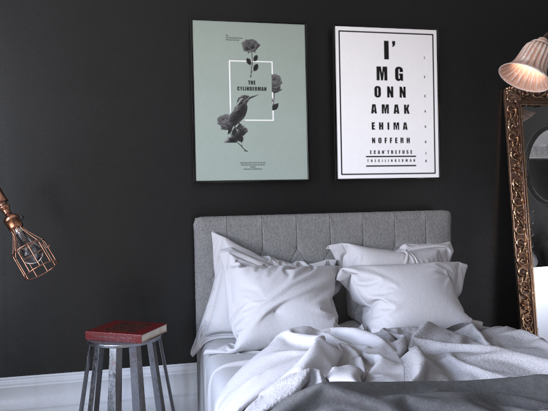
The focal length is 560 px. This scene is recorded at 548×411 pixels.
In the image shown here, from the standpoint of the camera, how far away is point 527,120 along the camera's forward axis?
418 centimetres

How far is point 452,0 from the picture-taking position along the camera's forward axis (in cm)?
410

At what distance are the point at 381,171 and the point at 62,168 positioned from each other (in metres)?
2.13

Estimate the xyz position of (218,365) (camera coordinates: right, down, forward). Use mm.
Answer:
(-282, 809, 2845)

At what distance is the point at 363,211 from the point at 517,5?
195 cm

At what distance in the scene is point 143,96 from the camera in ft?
12.0

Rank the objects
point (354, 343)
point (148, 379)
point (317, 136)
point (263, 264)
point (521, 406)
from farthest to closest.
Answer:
point (317, 136), point (148, 379), point (263, 264), point (354, 343), point (521, 406)

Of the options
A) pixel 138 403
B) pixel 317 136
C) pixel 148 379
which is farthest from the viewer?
pixel 317 136

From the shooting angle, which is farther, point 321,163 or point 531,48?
point 321,163

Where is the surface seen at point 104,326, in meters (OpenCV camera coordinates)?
(-0.95, 0.67, 3.14)

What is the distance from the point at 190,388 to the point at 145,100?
1917 mm

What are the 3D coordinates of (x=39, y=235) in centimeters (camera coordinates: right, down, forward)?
(-148, 19, 354)

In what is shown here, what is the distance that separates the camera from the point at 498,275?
419cm

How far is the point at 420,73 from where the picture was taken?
399 centimetres

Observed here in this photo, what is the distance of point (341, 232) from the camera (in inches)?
148

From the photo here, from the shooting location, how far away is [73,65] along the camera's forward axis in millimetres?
3569

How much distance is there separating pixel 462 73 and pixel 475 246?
1268mm

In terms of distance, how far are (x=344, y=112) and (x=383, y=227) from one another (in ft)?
2.72

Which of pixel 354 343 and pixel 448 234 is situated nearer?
pixel 354 343

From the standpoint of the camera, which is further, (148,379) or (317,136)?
(317,136)

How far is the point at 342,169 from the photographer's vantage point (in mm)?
3885

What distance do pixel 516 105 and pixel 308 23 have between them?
1.66 meters

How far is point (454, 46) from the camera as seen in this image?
13.5 ft
